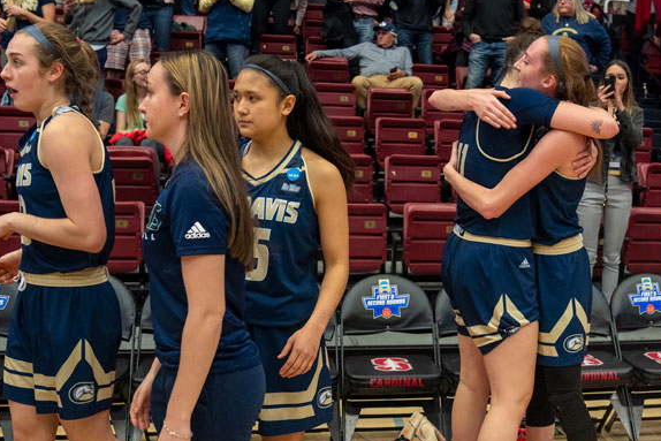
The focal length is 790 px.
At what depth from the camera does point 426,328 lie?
4.12 m

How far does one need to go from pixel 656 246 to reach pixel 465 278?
332cm

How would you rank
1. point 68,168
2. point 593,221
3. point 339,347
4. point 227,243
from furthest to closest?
point 593,221 > point 339,347 > point 68,168 > point 227,243

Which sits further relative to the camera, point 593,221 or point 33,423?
point 593,221

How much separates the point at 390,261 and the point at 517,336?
337 cm

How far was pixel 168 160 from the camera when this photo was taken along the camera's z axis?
6209 millimetres

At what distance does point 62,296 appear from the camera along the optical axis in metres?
2.43

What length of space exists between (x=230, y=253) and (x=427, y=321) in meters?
2.43

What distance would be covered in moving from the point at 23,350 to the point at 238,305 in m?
0.95

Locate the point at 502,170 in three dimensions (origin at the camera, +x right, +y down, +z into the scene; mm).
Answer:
(588, -169, 2687)

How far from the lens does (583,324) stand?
2784 millimetres

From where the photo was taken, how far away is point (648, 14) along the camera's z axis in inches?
398

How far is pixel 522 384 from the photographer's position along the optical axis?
271cm

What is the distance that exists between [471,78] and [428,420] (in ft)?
15.8

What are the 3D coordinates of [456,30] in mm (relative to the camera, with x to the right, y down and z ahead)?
(1426, -2135, 8997)

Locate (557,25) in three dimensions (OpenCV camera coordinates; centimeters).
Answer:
(201, -171, 699)

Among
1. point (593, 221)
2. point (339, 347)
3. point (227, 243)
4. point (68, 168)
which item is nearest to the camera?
point (227, 243)

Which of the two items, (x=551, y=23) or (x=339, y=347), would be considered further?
(x=551, y=23)

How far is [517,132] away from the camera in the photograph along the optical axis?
2.65 metres

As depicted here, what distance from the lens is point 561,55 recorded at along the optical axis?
2.66 meters

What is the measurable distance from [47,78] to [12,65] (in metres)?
0.11

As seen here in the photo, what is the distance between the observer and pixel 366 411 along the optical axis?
14.6 ft

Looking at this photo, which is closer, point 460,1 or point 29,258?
point 29,258
